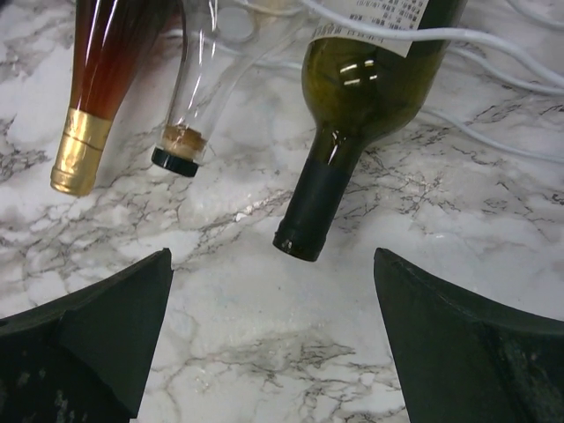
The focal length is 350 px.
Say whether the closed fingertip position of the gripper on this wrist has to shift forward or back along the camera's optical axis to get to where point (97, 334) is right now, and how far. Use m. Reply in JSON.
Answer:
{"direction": "back", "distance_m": 0.057}

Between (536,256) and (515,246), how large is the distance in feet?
0.045

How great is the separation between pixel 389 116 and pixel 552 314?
0.550 feet

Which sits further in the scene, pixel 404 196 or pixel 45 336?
pixel 404 196

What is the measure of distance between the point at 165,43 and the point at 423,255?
262mm

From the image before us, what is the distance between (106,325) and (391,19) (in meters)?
0.175

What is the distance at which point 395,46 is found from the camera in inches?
6.50

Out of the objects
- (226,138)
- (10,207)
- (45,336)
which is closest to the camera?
(45,336)

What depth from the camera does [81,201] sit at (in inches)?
11.93

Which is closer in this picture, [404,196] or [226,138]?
[404,196]

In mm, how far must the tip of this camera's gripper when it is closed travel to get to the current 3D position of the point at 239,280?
128

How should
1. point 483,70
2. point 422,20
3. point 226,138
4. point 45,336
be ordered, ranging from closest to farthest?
point 45,336 < point 422,20 < point 483,70 < point 226,138

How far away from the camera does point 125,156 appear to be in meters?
0.292

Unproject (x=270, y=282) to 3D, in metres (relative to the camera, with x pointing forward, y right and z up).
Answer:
(0.263, -0.010, -0.052)

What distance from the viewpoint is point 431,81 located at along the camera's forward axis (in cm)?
18.5

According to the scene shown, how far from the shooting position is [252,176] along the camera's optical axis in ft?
0.873

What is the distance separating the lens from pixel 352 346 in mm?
249

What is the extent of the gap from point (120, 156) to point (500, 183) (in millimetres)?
293

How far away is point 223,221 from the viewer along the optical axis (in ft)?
0.891

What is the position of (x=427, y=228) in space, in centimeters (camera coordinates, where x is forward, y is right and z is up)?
(23.7, 9.8, -1.0)

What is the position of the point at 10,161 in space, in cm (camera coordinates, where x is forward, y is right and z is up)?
(32.1, -25.9, 4.9)

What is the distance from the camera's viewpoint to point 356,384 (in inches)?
9.77

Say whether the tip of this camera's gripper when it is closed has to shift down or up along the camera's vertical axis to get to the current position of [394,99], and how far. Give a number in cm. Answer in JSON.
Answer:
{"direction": "up", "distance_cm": 8.0}

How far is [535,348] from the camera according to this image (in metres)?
0.052

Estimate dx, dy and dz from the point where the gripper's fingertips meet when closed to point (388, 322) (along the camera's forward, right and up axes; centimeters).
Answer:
(-1.9, 4.5, -2.2)

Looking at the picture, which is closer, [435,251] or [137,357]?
[137,357]

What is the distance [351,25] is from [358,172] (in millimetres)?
115
